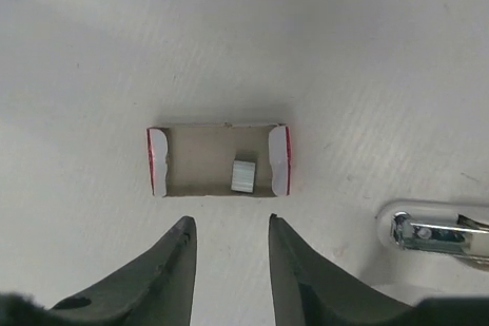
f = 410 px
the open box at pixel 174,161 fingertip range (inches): 3.4
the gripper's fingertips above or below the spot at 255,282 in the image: above
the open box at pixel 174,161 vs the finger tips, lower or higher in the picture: higher
